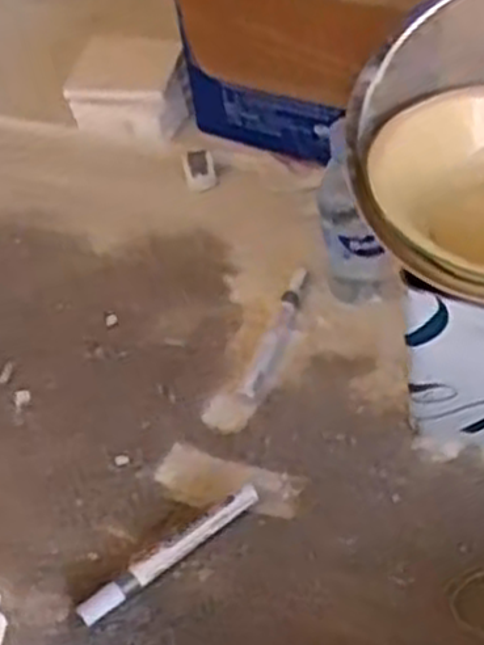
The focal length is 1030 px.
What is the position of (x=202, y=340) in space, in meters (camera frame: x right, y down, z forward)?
(-0.032, 0.015, 0.847)

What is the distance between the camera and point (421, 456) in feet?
2.426

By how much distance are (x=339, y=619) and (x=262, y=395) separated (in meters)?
0.202

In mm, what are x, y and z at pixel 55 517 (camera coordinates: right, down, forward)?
(-133, 140, 740)

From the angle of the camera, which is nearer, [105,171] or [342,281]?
[342,281]

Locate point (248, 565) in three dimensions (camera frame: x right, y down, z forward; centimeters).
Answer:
(0.5, 16.7, 69.5)

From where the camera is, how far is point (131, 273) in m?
0.927

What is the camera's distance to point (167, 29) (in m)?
1.165

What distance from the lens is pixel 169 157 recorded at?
3.406 feet

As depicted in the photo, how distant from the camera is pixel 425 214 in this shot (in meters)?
0.631

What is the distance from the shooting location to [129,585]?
0.682 metres

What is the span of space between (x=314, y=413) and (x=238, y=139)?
1.177 ft

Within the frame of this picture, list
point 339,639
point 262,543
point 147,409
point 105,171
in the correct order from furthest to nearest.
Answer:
1. point 105,171
2. point 147,409
3. point 262,543
4. point 339,639

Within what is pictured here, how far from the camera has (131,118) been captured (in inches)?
41.40

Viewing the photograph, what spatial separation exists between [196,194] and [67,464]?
13.53 inches

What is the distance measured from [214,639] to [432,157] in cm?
34.0

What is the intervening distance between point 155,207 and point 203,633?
1.557 ft

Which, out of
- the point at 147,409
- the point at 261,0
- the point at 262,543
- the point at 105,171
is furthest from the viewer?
the point at 105,171

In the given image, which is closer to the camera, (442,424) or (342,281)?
(442,424)

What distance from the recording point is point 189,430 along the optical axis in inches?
30.94

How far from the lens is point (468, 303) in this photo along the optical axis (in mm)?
621

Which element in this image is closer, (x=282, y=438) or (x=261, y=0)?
(x=282, y=438)

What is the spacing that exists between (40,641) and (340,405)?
27.8cm
